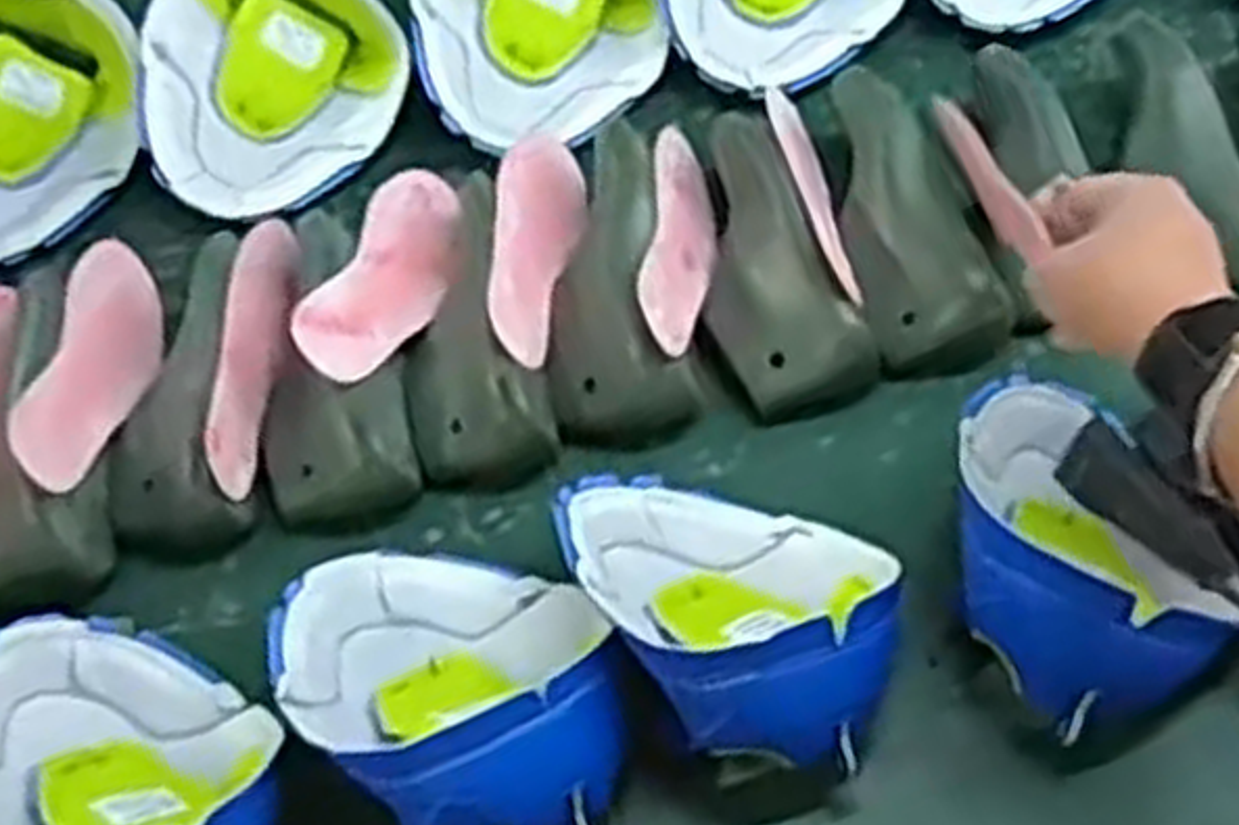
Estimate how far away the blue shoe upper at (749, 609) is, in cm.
67.6
